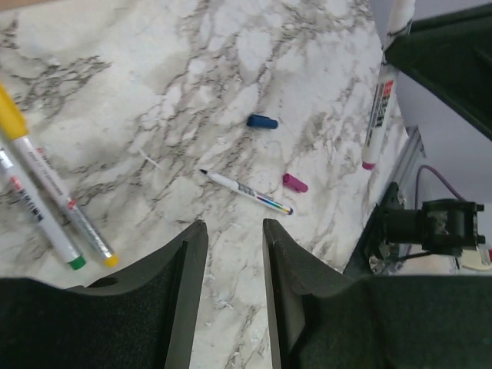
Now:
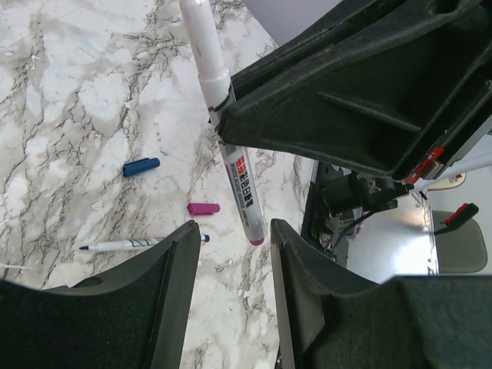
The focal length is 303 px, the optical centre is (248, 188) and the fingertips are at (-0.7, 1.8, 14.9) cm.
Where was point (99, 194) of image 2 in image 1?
[225, 131]
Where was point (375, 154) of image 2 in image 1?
out of view
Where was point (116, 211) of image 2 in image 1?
[232, 152]
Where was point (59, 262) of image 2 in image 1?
[181, 174]
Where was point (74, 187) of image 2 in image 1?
[211, 116]
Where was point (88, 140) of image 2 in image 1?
[231, 80]
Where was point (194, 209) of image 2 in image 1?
[289, 180]
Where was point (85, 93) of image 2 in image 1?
[241, 39]
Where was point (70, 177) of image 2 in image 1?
[210, 105]
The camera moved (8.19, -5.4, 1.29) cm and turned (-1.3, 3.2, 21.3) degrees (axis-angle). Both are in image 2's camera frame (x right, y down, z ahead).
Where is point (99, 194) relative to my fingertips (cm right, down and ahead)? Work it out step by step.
In image 1: (225, 131)
Lens distortion: small
With the camera's turn undone = (225, 131) rotated by (1.3, -3.2, -21.3) degrees = (187, 139)
Disparity in x = 187 − 99 = 88 px
Pixels from centre = 187 − 248 = -61 px
Depth = (focal length × move right − pixels from centre × move ahead) ÷ disparity = (303 × 8.19 − (-61) × 1.29) ÷ 88 = (2481.57 − (-78.69)) ÷ 88 = 2560.26 ÷ 88 = 29.1 cm
Right of the camera ≈ -14.5 cm
Down from the camera ≈ 0.6 cm
From the fingertips = (right, down, depth) − fingertips = (-14.5, 0.6, 29.1) − (-0.7, 1.8, 14.9) = (-13.8, -1.2, 14.2) cm
Between the fingers? no
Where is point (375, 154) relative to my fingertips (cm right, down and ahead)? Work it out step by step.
In image 1: out of view, so can't triangulate
Estimated depth ≈ 13.2 cm
Right of the camera = (x − centre x) × depth ÷ focal length = (375 − 248) × 13.2 ÷ 303 = 5.5 cm
Down from the camera = (y − centre y) × depth ÷ focal length = (154 − 188) × 13.2 ÷ 303 = -1.5 cm
From the fingertips = (right, down, depth) − fingertips = (5.5, -1.5, 13.2) − (-0.7, 1.8, 14.9) = (6.2, -3.3, -1.7) cm
Between the fingers? no
